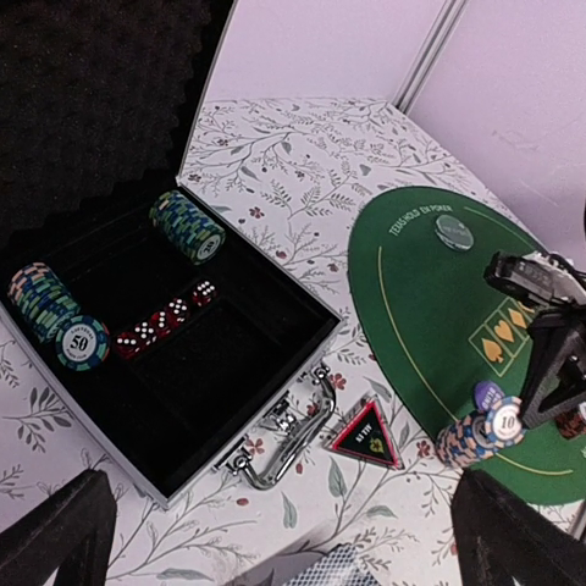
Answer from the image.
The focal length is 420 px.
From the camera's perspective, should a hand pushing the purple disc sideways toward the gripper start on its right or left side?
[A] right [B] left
[A]
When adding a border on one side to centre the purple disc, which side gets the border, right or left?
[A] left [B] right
[B]
